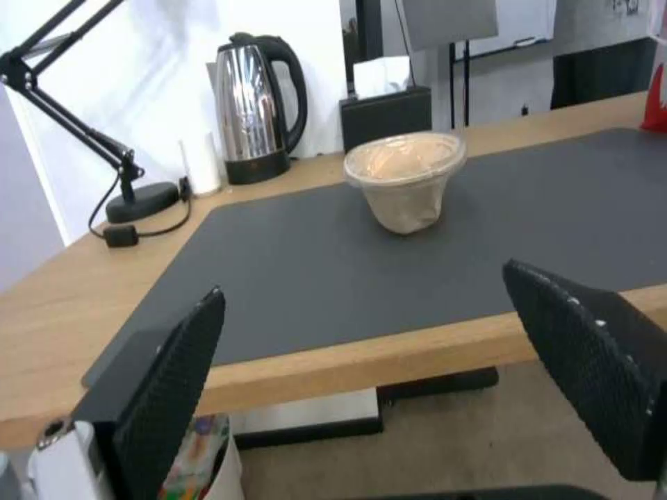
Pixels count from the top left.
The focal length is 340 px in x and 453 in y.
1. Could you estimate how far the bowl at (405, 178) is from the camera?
0.342 metres
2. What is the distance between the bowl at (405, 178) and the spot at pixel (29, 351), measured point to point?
0.413 metres
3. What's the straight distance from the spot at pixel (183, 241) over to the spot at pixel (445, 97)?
2.655 metres
